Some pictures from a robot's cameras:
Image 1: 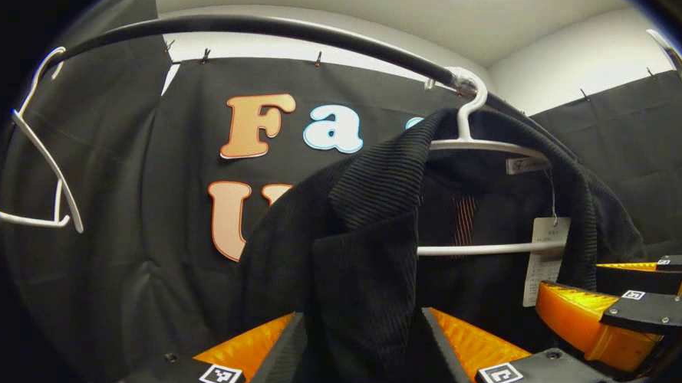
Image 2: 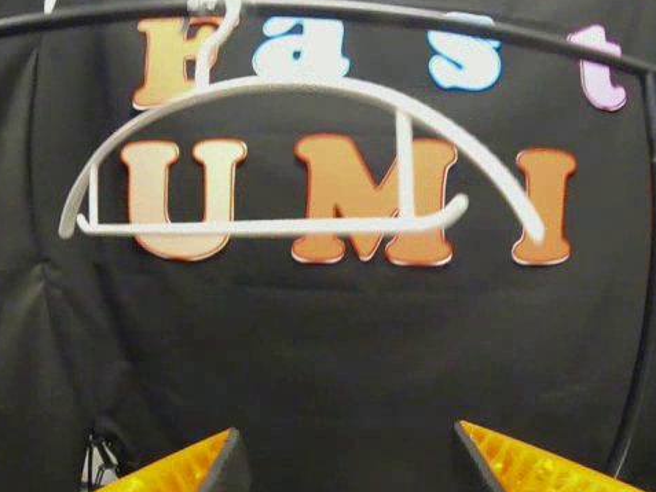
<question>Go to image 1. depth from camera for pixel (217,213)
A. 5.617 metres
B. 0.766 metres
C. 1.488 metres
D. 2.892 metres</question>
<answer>B.</answer>
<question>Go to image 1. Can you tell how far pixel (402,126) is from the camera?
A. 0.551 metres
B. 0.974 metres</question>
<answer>B.</answer>
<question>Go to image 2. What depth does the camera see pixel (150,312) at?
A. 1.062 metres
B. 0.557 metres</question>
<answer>A.</answer>
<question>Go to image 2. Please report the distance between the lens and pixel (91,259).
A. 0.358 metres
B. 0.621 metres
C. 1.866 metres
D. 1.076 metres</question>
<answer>D.</answer>
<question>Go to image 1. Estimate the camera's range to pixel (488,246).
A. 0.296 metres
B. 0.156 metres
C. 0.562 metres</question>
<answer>B.</answer>
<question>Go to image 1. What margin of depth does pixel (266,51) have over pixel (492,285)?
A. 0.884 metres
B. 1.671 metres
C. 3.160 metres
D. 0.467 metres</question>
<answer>A.</answer>
